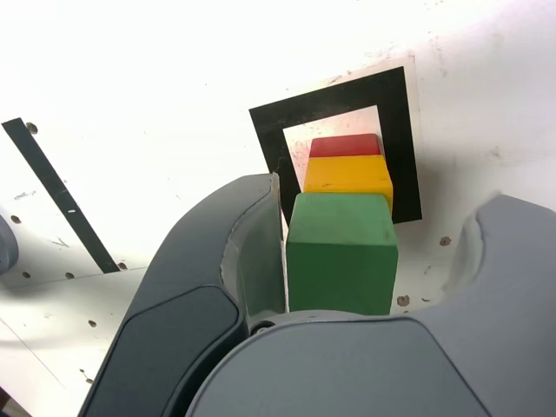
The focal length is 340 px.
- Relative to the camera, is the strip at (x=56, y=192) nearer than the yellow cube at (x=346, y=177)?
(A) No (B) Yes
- (A) No
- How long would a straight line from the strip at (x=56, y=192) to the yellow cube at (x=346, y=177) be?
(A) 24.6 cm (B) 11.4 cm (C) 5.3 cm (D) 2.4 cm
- (A) 24.6 cm
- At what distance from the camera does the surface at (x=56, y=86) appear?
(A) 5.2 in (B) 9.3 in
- (B) 9.3 in
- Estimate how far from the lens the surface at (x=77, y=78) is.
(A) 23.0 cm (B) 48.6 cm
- (A) 23.0 cm
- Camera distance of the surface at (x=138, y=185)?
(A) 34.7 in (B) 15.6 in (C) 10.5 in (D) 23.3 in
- (C) 10.5 in
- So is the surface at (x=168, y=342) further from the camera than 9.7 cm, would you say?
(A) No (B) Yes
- (A) No
